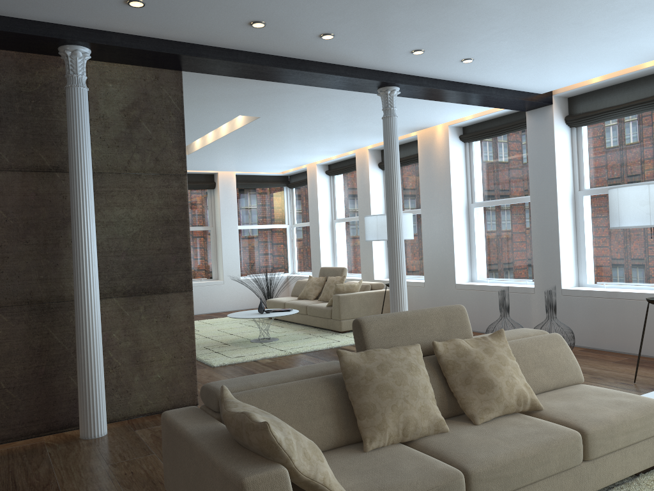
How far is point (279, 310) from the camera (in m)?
8.255
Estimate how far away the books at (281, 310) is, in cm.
823.5
